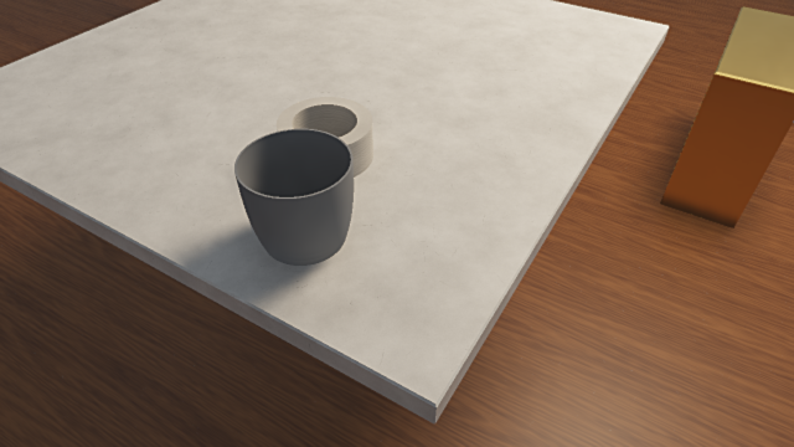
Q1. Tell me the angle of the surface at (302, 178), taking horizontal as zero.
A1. 82 deg.

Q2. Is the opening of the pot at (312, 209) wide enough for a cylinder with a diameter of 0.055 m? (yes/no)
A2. Yes.

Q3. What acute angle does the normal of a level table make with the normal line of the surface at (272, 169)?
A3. 86 deg.

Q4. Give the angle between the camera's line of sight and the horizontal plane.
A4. 43 deg.

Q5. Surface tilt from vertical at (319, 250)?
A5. 12 deg.

